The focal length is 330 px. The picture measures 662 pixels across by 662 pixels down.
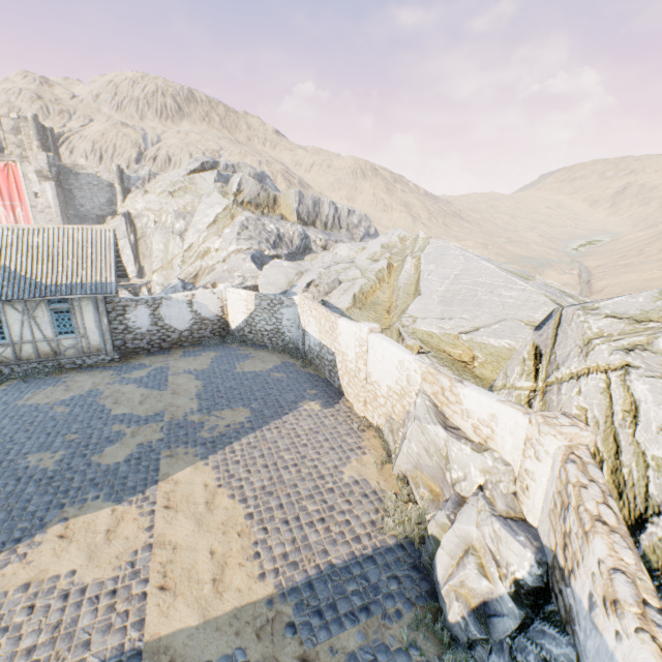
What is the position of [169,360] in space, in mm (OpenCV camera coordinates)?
(-8123, 1479, 16609)

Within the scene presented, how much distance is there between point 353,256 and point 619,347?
873 inches

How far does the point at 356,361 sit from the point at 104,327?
1273 cm

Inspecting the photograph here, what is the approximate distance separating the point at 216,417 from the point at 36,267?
37.4 ft

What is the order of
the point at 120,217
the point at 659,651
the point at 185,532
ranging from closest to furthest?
the point at 659,651
the point at 185,532
the point at 120,217

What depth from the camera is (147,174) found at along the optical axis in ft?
150

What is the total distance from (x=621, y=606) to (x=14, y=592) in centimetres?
900

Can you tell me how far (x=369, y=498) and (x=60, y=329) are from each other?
15.8m

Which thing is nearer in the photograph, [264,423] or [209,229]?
[264,423]

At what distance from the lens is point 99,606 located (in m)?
5.67

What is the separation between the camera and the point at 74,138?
71.9m

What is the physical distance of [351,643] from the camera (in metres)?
5.17

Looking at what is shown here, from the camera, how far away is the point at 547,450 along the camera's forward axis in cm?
525

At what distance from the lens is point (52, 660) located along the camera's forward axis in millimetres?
4949

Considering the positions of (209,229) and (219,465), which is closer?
(219,465)

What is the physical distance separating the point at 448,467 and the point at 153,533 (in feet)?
21.2

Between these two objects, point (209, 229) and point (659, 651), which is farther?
point (209, 229)

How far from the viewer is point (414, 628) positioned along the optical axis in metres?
5.32

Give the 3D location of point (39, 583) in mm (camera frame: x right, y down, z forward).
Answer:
(-5302, 4605, 6027)

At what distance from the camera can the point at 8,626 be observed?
17.6ft

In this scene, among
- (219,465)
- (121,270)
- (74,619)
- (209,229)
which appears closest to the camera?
(74,619)

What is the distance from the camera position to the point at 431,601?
5.64m

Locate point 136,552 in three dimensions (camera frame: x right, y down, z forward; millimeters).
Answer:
(-3900, 4438, 6621)
